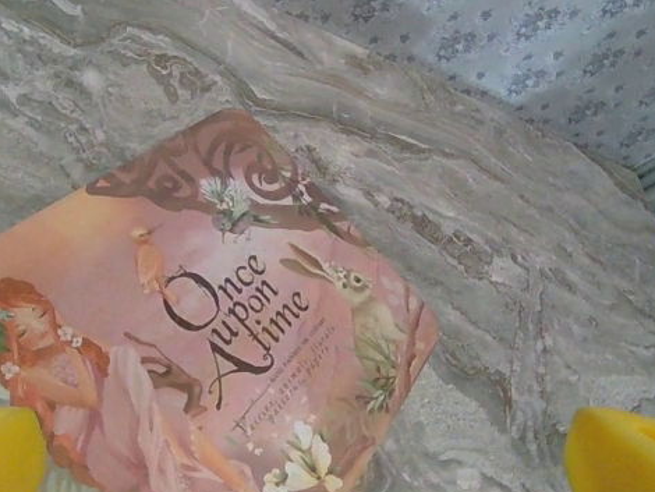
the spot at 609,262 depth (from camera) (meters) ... 0.645
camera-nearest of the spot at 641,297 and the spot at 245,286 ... spot at 245,286
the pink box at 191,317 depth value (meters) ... 0.236
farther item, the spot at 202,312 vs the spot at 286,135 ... spot at 286,135
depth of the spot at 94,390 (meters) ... 0.201
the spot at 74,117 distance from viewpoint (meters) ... 0.345
